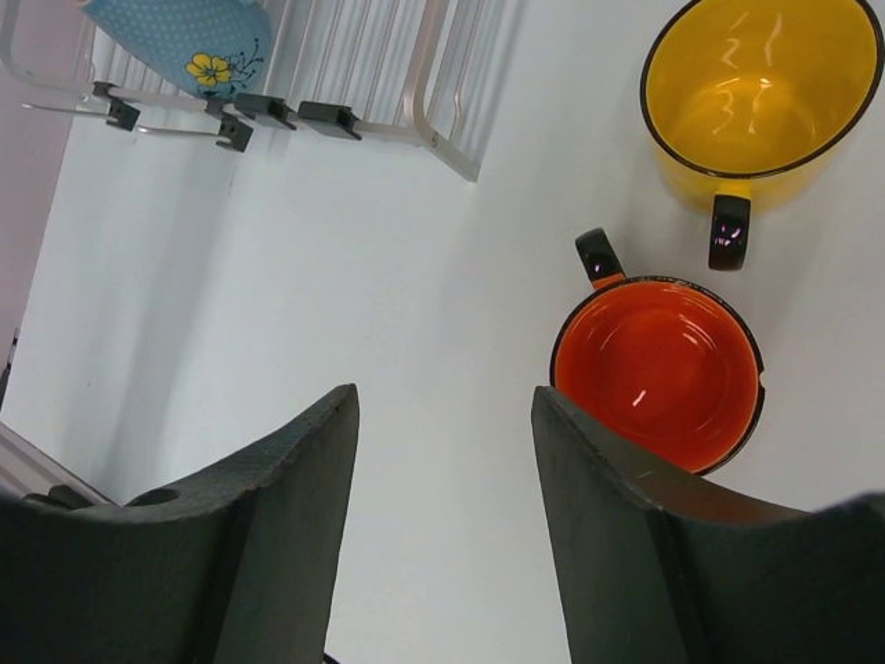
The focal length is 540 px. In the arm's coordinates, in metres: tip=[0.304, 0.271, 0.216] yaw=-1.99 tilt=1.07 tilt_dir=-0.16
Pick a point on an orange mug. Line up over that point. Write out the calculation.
Orange mug: at (653, 353)
Spot straight below the gripper: (587, 398)
Offset right in the picture: about 0.039 m
Offset up in the picture: about 0.024 m
Picture right, in the arm's axes = (cos(yaw), sin(yaw)) = (cos(-1.99), sin(-1.99)) = (-0.407, -0.913)
Picture up, in the arm's axes = (-sin(yaw), cos(yaw)) = (0.913, -0.407)
Move = offset right * picture right + offset up * picture up = 0.039 * (-0.407, -0.913) + 0.024 * (0.913, -0.407) = (0.006, -0.045) m
New position = tip + move = (0.304, 0.271) + (0.006, -0.045) = (0.310, 0.226) m
Length of the move = sqrt(0.006^2 + (-0.045)^2) = 0.045 m
Already lined up (within 0.02 m)? 0.045 >= 0.02, so no
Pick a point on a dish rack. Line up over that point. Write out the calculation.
Dish rack: at (394, 69)
Spot straight below the gripper: (587, 398)
Offset right in the picture: about -0.125 m
Offset up in the picture: about 0.238 m
Picture right, in the arm's axes = (cos(yaw), sin(yaw)) = (cos(-1.99), sin(-1.99)) = (-0.407, -0.913)
Picture up, in the arm's axes = (-sin(yaw), cos(yaw)) = (0.913, -0.407)
Move = offset right * picture right + offset up * picture up = -0.125 * (-0.407, -0.913) + 0.238 * (0.913, -0.407) = (0.268, 0.017) m
New position = tip + move = (0.304, 0.271) + (0.268, 0.017) = (0.572, 0.288) m
Length of the move = sqrt(0.268^2 + 0.017^2) = 0.269 m
Already lined up (within 0.02 m)? 0.269 >= 0.02, so no
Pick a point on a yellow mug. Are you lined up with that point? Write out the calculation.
Yellow mug: at (757, 83)
Spot straight below the gripper: (587, 398)
Offset right in the picture: about 0.098 m
Offset up in the picture: about 0.160 m
Picture right, in the arm's axes = (cos(yaw), sin(yaw)) = (cos(-1.99), sin(-1.99)) = (-0.407, -0.913)
Picture up, in the arm's axes = (-sin(yaw), cos(yaw)) = (0.913, -0.407)
Move = offset right * picture right + offset up * picture up = 0.098 * (-0.407, -0.913) + 0.160 * (0.913, -0.407) = (0.106, -0.155) m
New position = tip + move = (0.304, 0.271) + (0.106, -0.155) = (0.410, 0.116) m
Length of the move = sqrt(0.106^2 + (-0.155)^2) = 0.188 m
Lined up (within 0.02 m)? 0.188 >= 0.02, so no
